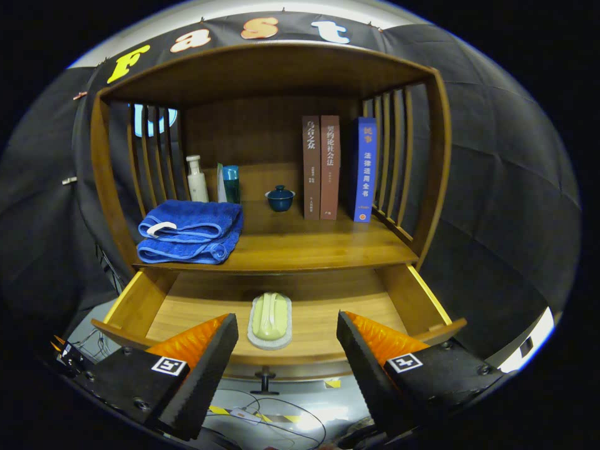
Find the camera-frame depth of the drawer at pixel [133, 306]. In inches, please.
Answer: About 9.5 in.
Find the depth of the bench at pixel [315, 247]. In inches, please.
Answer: About 14.2 in.
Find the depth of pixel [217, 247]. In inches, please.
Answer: About 12.1 in.
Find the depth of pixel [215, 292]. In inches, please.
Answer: About 15.1 in.
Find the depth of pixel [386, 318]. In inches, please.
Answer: About 12.5 in.
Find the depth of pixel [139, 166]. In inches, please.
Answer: About 13.0 in.
